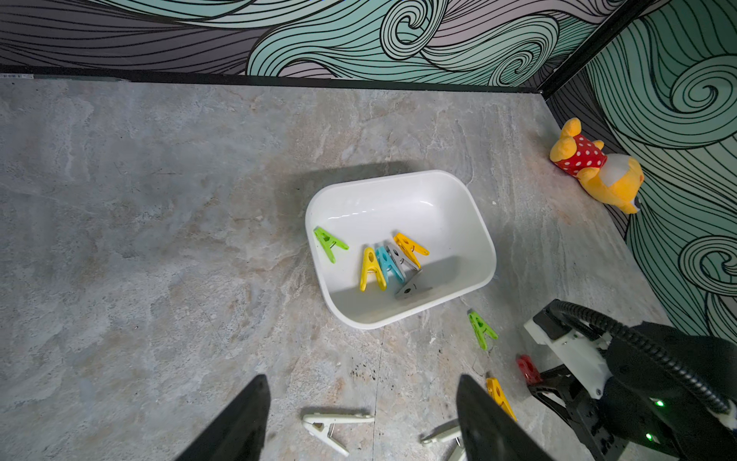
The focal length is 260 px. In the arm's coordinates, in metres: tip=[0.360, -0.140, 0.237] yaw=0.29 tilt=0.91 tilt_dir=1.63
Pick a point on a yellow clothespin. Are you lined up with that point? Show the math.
Yellow clothespin: pixel (369, 256)
Spot straight below the gripper: (308, 364)
Offset right in the picture: about 0.074 m
Offset up in the picture: about 0.126 m
Picture right, in the arm's axes = (cos(yaw), sin(yaw)) = (cos(0.29), sin(0.29)) = (0.958, 0.286)
Picture up, in the arm's axes = (-sin(yaw), cos(yaw)) = (-0.286, 0.958)
Move = offset right * picture right + offset up * picture up = 0.074 * (0.958, 0.286) + 0.126 * (-0.286, 0.958) = (0.035, 0.142) m
Goal = tip + move = (0.360, -0.140) + (0.035, 0.142) = (0.395, 0.002) m
Distance to move = sqrt(0.035^2 + 0.142^2) = 0.146 m
Lined up (within 0.02 m)? 0.146 >= 0.02, so no
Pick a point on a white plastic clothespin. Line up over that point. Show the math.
White plastic clothespin: pixel (318, 423)
Spot straight below the gripper: (308, 364)
Offset right in the picture: about 0.015 m
Offset up in the picture: about -0.055 m
Picture right, in the arm's axes = (cos(yaw), sin(yaw)) = (cos(0.29), sin(0.29)) = (0.958, 0.286)
Picture up, in the arm's axes = (-sin(yaw), cos(yaw)) = (-0.286, 0.958)
Move = offset right * picture right + offset up * picture up = 0.015 * (0.958, 0.286) + (-0.055) * (-0.286, 0.958) = (0.030, -0.048) m
Goal = tip + move = (0.360, -0.140) + (0.030, -0.048) = (0.390, -0.188) m
Distance to move = sqrt(0.030^2 + (-0.048)^2) = 0.057 m
Lined up before moving (within 0.02 m)? 0.057 >= 0.02, so no
